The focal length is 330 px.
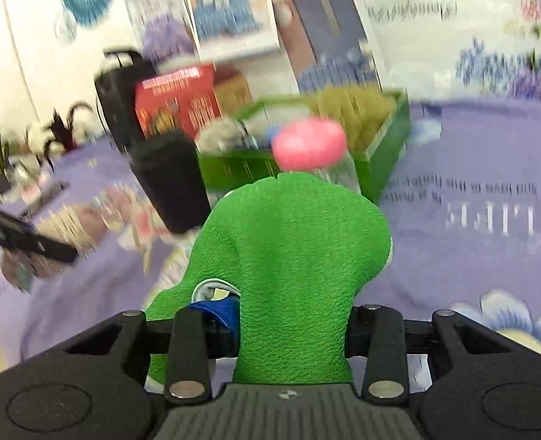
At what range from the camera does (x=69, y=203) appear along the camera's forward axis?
0.641 metres

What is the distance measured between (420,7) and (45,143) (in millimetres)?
1028

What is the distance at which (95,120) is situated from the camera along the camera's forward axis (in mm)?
1004

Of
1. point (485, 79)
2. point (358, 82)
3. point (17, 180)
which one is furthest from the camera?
point (17, 180)

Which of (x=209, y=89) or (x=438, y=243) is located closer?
(x=438, y=243)

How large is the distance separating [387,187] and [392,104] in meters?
0.112

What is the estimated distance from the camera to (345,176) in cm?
28.6

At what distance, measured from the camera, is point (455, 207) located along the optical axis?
1.072 ft

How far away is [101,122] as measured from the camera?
3.244 ft

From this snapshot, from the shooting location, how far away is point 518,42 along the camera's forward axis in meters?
0.385

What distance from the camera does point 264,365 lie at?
0.099 metres

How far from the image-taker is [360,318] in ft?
0.325

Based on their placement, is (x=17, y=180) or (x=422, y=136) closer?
(x=422, y=136)

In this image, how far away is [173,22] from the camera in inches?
26.65

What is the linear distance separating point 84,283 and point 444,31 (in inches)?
25.77

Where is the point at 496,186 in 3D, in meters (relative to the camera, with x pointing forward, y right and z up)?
(0.331, 0.262, 0.037)

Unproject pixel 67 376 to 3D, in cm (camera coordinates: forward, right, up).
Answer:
(5.5, -4.2, -3.2)

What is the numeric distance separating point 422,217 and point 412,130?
222 millimetres

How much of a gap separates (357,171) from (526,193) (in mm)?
203

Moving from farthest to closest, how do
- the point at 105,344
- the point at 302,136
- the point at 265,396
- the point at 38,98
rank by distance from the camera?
1. the point at 38,98
2. the point at 302,136
3. the point at 105,344
4. the point at 265,396

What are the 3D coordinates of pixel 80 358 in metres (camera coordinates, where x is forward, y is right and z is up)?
(0.061, -0.041, -0.030)

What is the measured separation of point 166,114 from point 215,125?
274 millimetres

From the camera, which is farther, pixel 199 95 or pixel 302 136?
pixel 199 95
